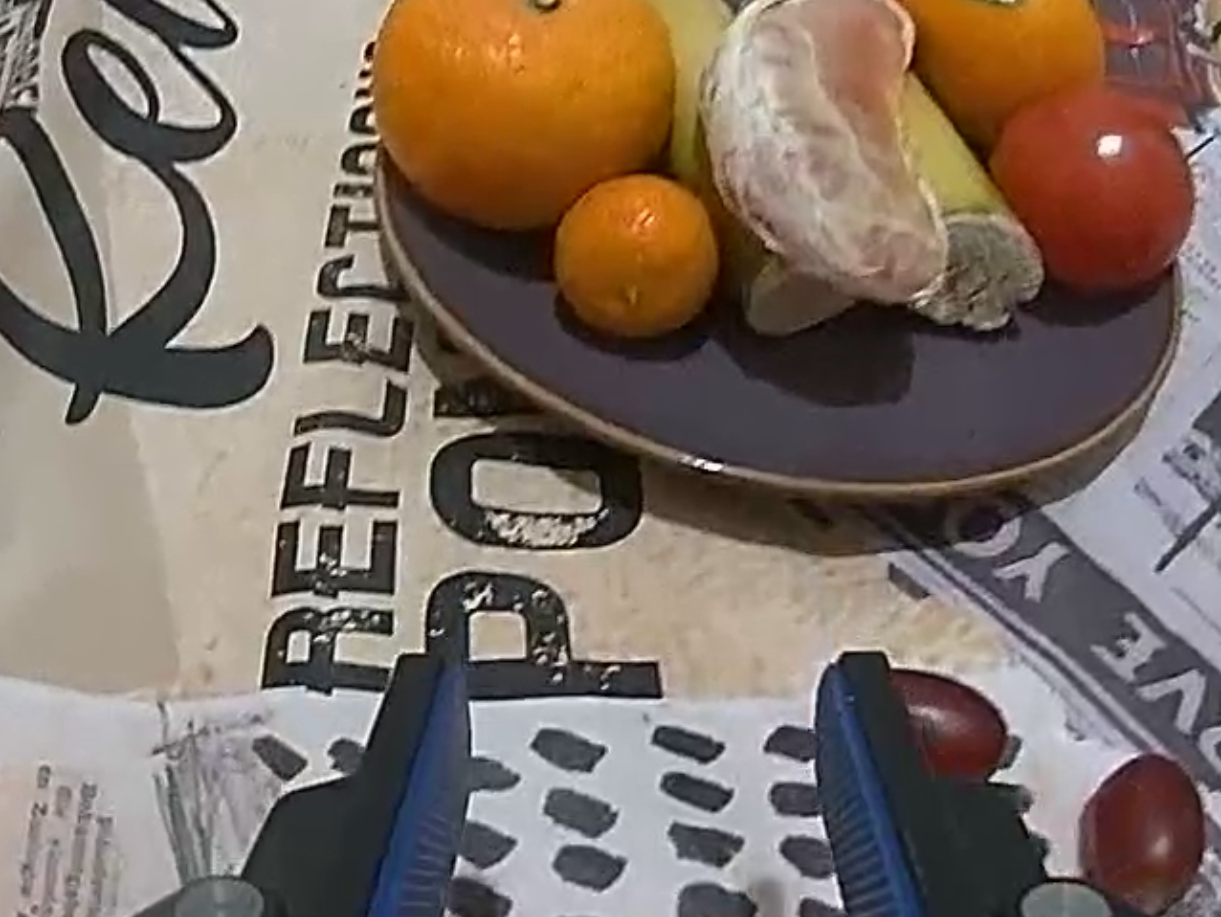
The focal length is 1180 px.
To set a block down between the red tomato near (1091, 188) and the peeled citrus in the image, which side of the peeled citrus should it go on, left or right?
right
Of two statements, 'the dark plate near (839, 401) is left of the centre' and 'the dark plate near (839, 401) is right of the centre', which is true, the second or the first?
the second
Because of the peeled citrus, which side of the frame is the risky lane, left or right?
right
Suppose the camera were aimed squarely at the small mandarin near (636, 249). Which way, left or right, should it pan to center the red tomato near (1091, 188)?
right
